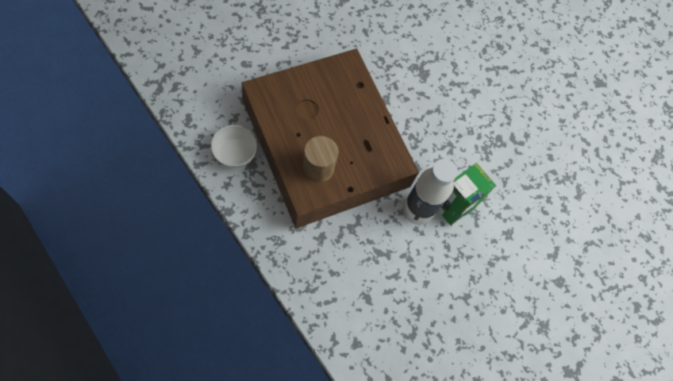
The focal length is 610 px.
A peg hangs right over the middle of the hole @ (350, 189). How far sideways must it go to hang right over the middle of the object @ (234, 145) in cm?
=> 17.2
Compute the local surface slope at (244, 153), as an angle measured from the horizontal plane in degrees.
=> 0
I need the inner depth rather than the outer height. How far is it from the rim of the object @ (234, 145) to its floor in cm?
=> 2.4
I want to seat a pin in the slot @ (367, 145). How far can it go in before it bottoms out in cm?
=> 1.0
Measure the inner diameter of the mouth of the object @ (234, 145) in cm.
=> 6.0
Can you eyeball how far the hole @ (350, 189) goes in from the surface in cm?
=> 1.4
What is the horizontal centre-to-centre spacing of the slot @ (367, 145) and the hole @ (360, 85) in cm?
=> 9.6
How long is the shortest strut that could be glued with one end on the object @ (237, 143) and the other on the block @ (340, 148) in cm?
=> 0.7
